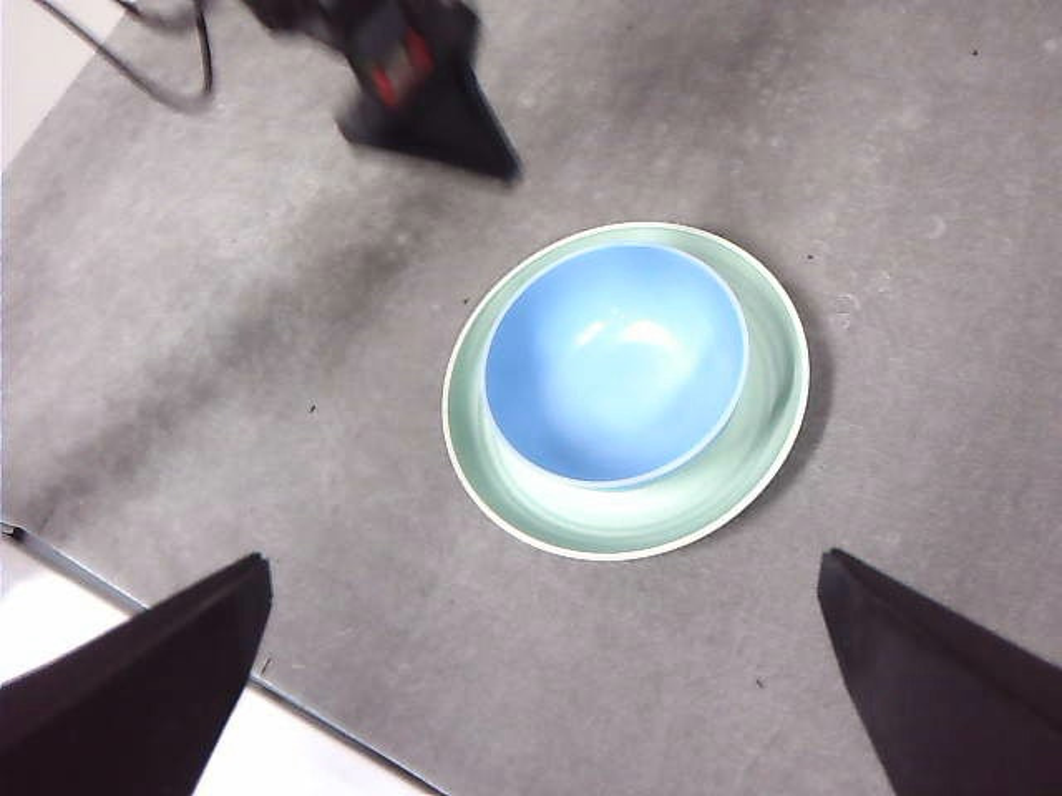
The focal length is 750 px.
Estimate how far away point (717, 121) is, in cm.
48.4
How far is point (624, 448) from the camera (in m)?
0.400
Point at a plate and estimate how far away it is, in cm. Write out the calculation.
Location: (772, 382)
Opposite edges: (443, 391), (807, 391)
Apparent size = 807 − 443 = 364 px
Real size ≈ 19.8 cm
Depth = focal length × real size ÷ apparent size = 750 × 19.8 ÷ 364 = 40.8 cm
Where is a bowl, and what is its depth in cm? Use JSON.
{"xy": [614, 364], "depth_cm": 43.3}
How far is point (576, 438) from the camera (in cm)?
40.7
